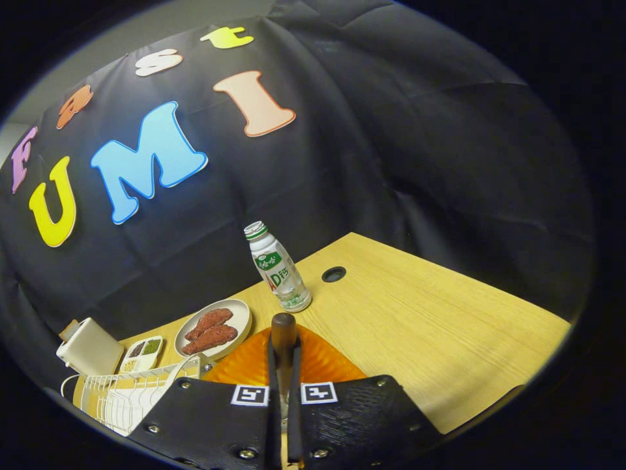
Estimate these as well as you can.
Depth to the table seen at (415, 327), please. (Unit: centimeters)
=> 24.0 cm.
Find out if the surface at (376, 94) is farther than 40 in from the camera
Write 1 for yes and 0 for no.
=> 0
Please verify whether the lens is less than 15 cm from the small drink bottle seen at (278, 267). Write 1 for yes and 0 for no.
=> 0
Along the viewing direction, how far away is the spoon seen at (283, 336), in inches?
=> 4.1 in.
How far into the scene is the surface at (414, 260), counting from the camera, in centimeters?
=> 39.1 cm.
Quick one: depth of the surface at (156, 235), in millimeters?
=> 489 mm.
